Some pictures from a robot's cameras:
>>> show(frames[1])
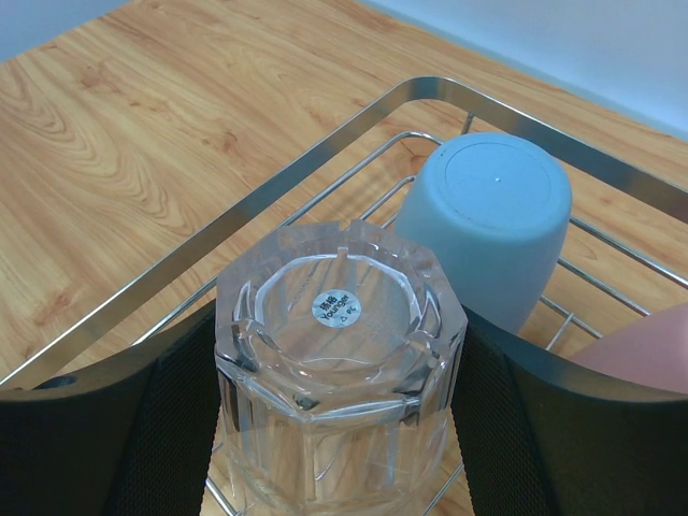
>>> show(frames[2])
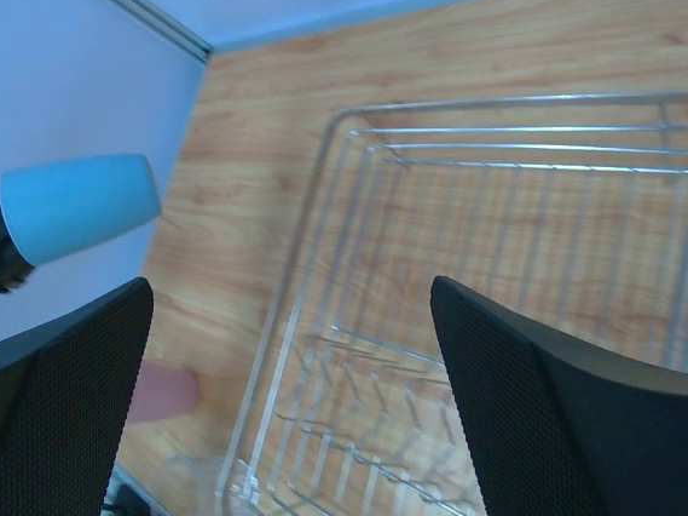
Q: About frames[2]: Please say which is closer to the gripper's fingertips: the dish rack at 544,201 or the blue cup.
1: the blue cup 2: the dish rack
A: 1
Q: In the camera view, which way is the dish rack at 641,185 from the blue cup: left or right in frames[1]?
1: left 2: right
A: 2
